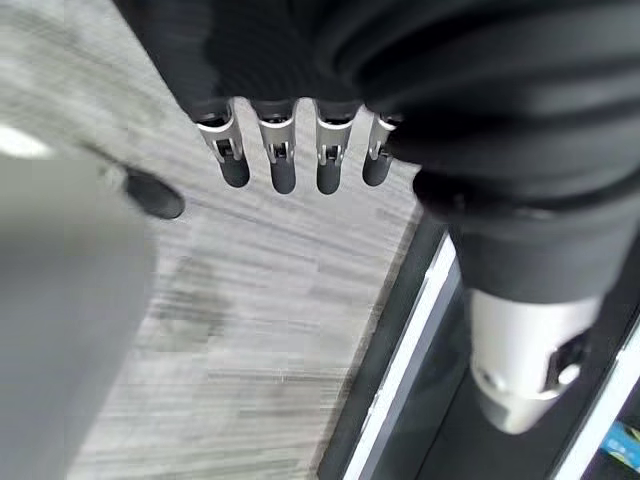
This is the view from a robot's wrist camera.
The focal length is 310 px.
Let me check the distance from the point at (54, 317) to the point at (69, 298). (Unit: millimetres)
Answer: 12 millimetres
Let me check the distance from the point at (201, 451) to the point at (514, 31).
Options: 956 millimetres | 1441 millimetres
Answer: 956 millimetres
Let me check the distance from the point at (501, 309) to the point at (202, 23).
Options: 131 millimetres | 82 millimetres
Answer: 82 millimetres
